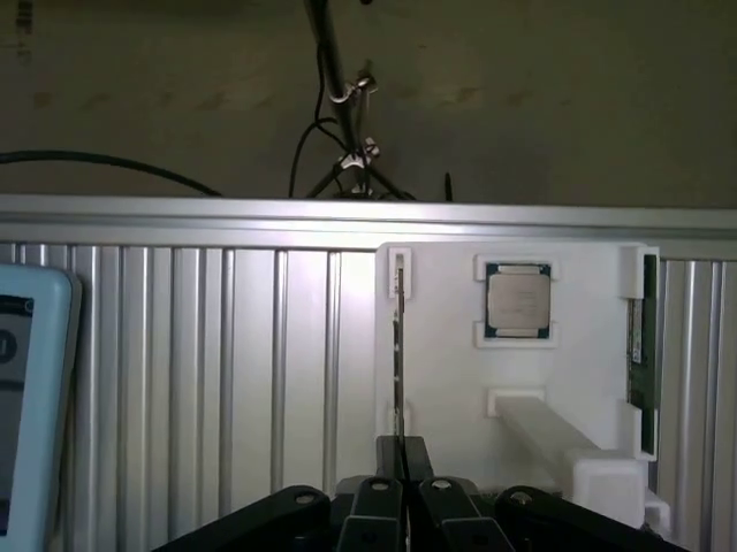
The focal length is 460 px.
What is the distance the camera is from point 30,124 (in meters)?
1.197

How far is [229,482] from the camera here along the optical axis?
33.9 cm

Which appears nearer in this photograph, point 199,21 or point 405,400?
point 405,400

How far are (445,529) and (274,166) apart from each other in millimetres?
1178

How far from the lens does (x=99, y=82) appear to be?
1199mm

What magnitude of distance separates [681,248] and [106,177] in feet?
4.198

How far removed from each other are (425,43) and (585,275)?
3.512ft

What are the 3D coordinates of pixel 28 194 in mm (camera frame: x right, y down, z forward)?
(-257, -66, 340)

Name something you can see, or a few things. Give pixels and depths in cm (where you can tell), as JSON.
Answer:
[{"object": "white holder", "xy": [449, 380], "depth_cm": 32.8}, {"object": "CPU chip", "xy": [517, 300], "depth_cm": 31.3}, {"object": "thin ram stick", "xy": [400, 344]}]

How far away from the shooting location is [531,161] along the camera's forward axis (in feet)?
3.859

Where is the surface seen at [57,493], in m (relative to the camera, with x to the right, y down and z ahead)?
(-0.226, 0.155, 0.325)

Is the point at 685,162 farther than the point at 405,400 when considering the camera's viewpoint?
Yes

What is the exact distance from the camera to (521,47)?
1190mm

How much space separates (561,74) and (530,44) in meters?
0.115

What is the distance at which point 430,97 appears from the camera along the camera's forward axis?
1.186m

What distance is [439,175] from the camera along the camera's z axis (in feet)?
3.858

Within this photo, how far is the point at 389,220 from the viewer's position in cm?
33.6
